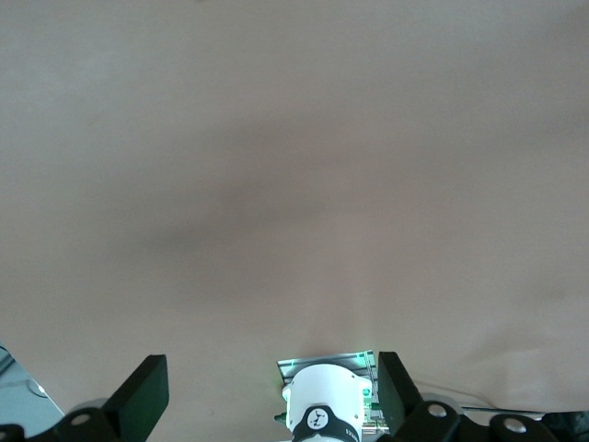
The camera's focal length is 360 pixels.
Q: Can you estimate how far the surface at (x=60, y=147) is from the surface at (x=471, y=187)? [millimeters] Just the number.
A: 614
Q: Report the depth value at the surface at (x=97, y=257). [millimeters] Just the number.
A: 630
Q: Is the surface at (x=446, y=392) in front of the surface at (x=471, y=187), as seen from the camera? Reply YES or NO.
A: NO
